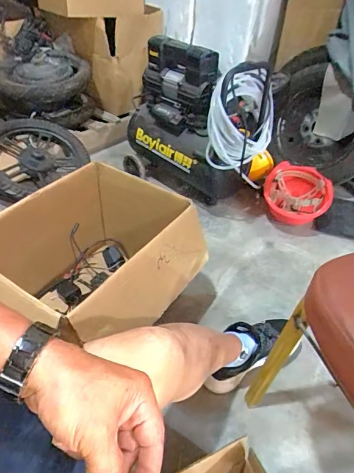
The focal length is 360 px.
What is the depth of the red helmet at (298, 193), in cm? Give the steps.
Opposite edges: (262, 193), (333, 193)
True size ≈ 25.5 cm
Size in pixels = 333 - 262 = 71 px
Distance = focal length · true size / size in pixels = 360 · 25.5 / 71 = 129.3 cm
